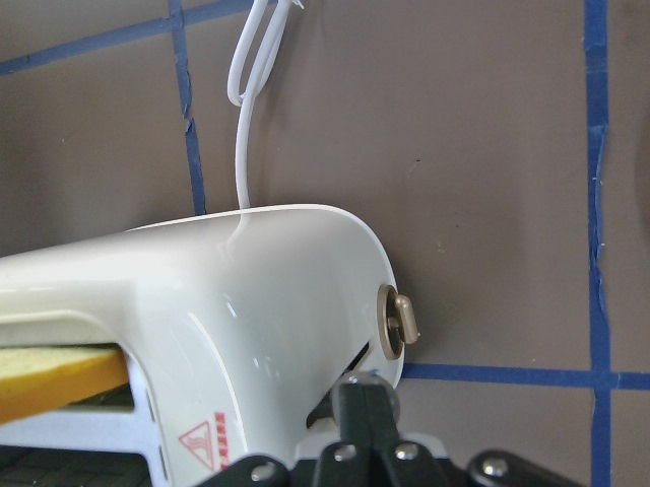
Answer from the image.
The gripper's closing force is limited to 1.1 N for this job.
From the round knob located at (396, 320), how far is the spot at (190, 150)?
Answer:
Approx. 0.18 meters
I need to know: is the spot at (190, 150) nearer the camera than the spot at (604, 73) is?
Answer:
No
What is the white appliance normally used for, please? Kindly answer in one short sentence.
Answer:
It is used for toasting bread.
Compare the spot at (185, 397) with the spot at (625, 464): which one is closer to the camera?
Answer:
The spot at (185, 397)
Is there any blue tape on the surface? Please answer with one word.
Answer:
Yes
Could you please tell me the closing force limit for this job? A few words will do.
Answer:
1.1 N
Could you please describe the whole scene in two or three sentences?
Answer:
A glossy white toaster rests on a brownish surface marked with strips of blue tape. A yellow and orange slice-like piece sits in one of its slots, and a white cord trails away behind it. Part of a dark gripper with metal screws is visible at the bottom, close to the end of the toaster.
quick check: the round knob located at (396, 320) or the spot at (214, 161) closer to cam?
Answer:
The round knob located at (396, 320)
